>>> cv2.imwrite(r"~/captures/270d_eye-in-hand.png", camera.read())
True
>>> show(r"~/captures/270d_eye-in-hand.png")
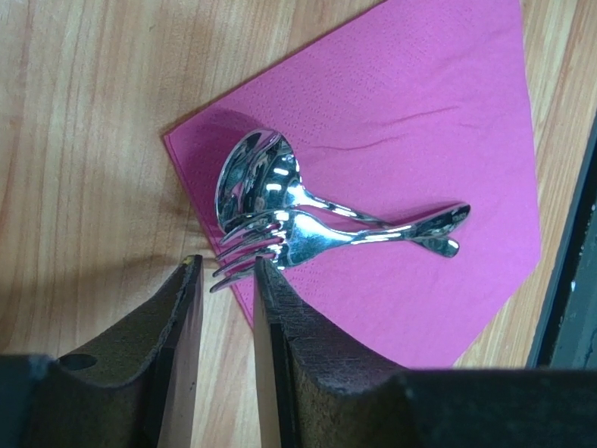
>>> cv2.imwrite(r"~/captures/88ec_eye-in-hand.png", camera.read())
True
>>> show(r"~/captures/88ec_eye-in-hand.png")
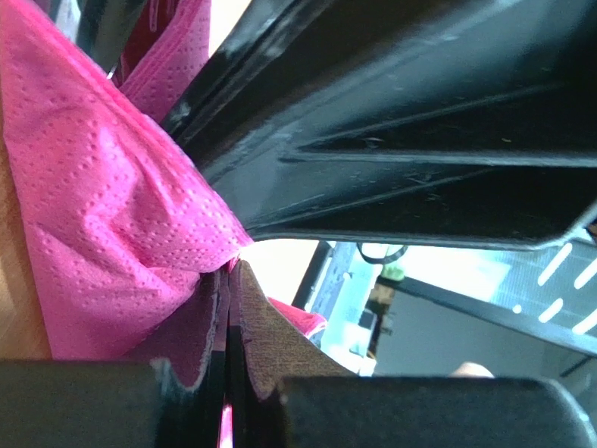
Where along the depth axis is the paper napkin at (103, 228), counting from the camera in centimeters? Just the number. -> 7.3
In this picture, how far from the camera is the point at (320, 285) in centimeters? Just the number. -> 37.9
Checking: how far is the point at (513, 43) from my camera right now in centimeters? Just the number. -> 6.7
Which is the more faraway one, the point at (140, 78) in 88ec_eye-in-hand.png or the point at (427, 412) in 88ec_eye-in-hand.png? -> point at (140, 78) in 88ec_eye-in-hand.png
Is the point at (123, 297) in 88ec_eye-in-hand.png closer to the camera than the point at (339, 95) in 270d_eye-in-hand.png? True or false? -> True.
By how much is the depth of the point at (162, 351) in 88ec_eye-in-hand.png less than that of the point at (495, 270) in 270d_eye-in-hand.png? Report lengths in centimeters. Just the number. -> 22.5
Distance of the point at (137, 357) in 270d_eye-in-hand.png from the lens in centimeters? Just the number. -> 7.5
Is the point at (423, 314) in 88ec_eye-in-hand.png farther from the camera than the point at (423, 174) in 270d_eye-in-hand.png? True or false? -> True.
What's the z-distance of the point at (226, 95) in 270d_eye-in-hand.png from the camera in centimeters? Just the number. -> 15.3
